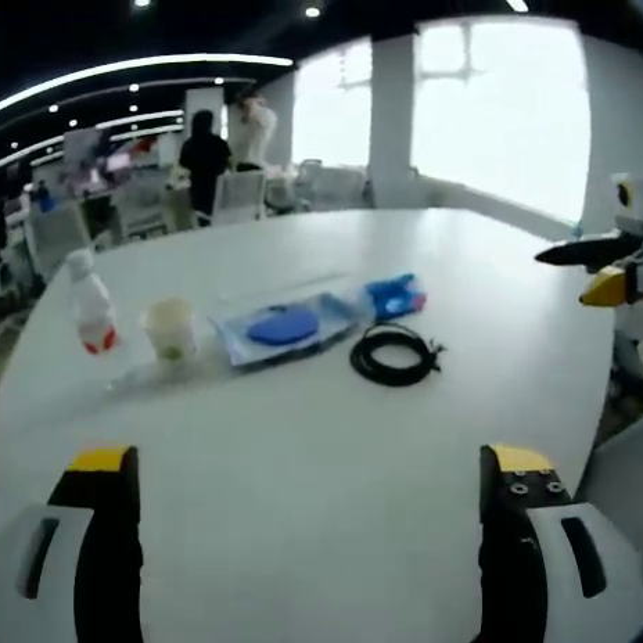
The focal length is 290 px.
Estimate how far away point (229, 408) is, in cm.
30.3
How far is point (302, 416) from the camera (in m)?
0.297
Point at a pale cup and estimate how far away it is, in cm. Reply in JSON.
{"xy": [171, 330], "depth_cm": 29.5}
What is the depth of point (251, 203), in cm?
214.6
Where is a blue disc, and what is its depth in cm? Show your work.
Position in the image: (282, 329)
Opposite edges: (245, 331), (318, 319)
Size in the image = sqrt((318 - 245)^2 + (331 - 319)^2) = 74 px
Real size: about 10.8 cm
Depth = focal length * real size / size in the image = 290 * 10.8 / 74 = 42.3 cm
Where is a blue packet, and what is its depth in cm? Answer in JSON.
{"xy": [395, 295], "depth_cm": 48.1}
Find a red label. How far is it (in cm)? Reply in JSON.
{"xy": [107, 338], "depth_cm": 27.0}
